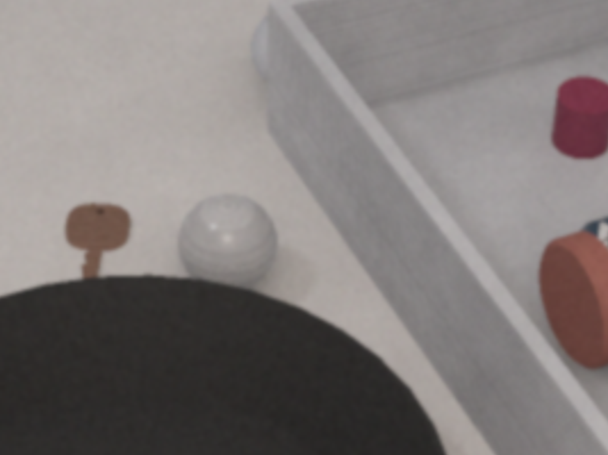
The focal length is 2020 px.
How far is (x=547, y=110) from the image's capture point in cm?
97.2

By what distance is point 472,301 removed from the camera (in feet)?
2.59

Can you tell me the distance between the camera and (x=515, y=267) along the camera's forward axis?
0.89 metres

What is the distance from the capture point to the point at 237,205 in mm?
856
